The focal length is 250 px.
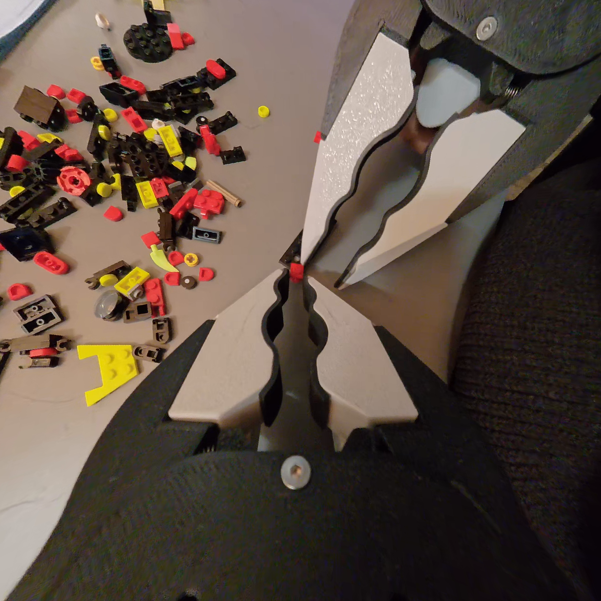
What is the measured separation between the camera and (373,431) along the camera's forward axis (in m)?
0.062

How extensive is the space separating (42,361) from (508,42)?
0.233 meters

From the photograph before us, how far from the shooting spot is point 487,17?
0.280 ft

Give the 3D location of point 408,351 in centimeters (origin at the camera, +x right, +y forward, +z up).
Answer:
(3.6, 8.4, -1.7)

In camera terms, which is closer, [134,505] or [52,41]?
[134,505]

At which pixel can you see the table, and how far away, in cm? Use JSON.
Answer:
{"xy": [276, 81], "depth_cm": 19.8}

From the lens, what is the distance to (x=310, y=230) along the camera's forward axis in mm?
138

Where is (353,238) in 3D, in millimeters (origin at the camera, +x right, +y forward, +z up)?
(37, 176, 43)

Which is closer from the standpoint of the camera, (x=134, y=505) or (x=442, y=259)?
(x=134, y=505)

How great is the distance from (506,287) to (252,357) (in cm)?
15.6

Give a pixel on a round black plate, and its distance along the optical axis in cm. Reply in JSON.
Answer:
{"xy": [148, 42], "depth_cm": 18.2}

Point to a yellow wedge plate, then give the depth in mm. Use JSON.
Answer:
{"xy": [110, 367], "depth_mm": 130}

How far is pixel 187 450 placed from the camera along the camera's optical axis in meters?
0.057

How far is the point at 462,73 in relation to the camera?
10.7 centimetres

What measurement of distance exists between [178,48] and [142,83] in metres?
0.046

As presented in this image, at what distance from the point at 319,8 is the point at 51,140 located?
0.246m

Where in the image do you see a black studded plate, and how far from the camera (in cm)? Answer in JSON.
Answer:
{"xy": [292, 252], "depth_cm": 16.3}

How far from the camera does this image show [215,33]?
19.9cm

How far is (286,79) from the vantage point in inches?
7.88

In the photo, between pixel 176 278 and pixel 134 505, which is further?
pixel 176 278

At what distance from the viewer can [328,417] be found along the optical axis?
73 millimetres
